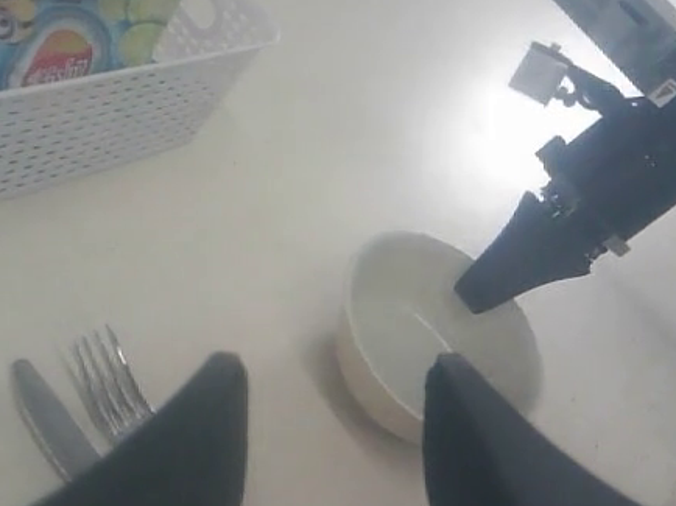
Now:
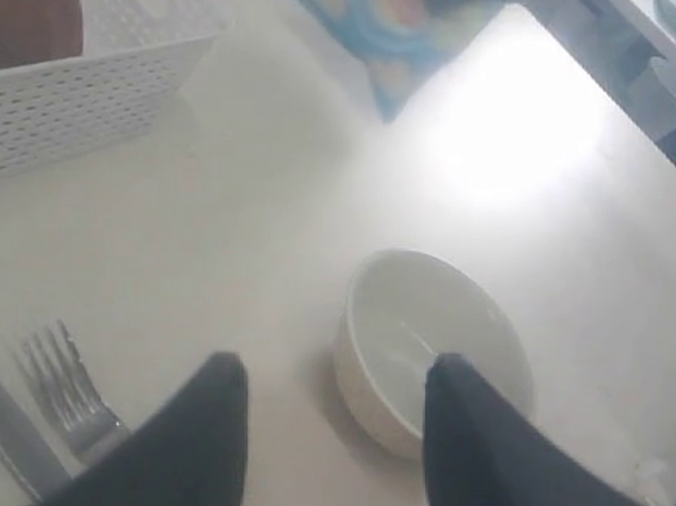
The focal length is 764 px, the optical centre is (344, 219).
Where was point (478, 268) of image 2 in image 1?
hidden
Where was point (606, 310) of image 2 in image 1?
[648, 322]
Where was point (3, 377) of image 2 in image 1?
[53, 380]
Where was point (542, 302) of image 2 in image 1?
[583, 313]
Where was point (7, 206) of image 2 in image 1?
[57, 212]
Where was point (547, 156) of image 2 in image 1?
hidden
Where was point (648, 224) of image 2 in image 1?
out of view
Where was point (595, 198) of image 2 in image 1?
hidden
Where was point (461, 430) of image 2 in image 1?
on the gripper
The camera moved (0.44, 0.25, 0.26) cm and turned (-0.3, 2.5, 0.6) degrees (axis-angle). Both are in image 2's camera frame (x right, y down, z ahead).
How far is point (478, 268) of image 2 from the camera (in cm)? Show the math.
Same point in image 1: hidden, so can't triangulate
Depth by eye ≈ 58.4 cm
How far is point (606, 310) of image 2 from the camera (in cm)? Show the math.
Same point in image 1: (648, 322)
Lens distortion: small
With the camera's turn undone = (648, 322) rotated by (0.3, -2.5, -0.6) degrees = (611, 313)
Shift in x = 611 − 606 = 5 px, too small to triangulate
Depth by eye ≈ 64.3 cm
